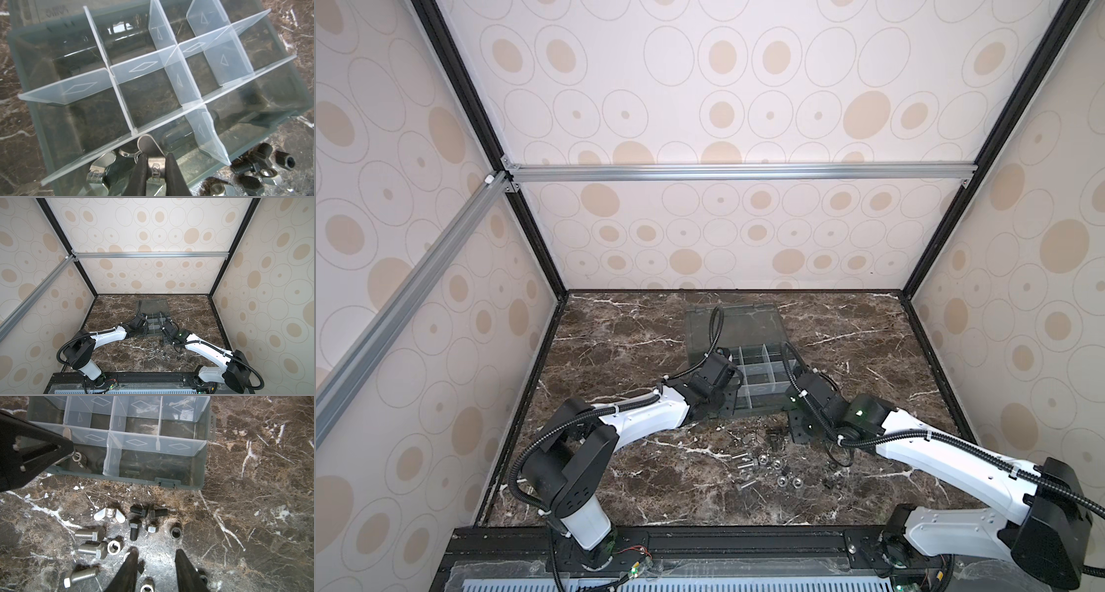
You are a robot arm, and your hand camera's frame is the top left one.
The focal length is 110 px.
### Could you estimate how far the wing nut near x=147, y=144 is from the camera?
approx. 0.095 metres

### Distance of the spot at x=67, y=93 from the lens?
approx. 0.114 metres

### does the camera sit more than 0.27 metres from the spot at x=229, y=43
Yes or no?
no

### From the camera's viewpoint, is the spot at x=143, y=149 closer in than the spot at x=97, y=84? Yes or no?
yes

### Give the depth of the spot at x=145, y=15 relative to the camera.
approx. 0.146 metres

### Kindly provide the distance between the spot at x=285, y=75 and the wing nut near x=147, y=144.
approx. 0.210 metres

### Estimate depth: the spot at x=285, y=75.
approx. 0.155 metres

